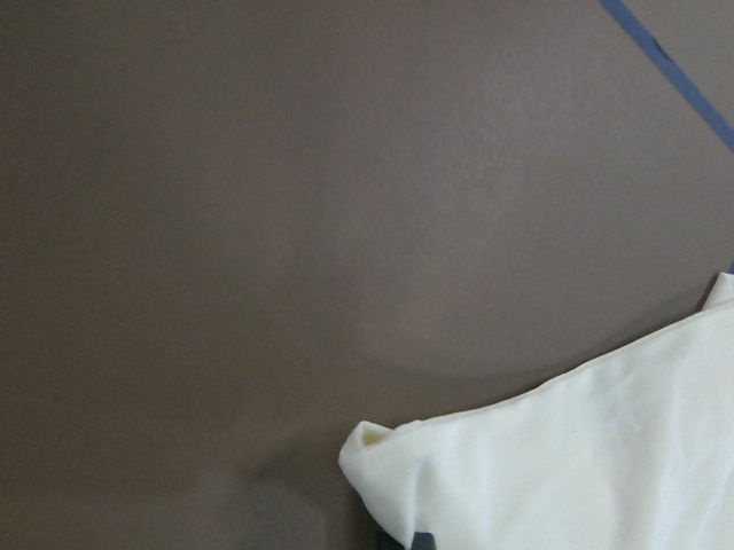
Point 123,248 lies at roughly 0.151 m from the camera.
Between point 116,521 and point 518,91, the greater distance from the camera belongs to point 518,91.
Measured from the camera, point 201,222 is 0.159 m away.
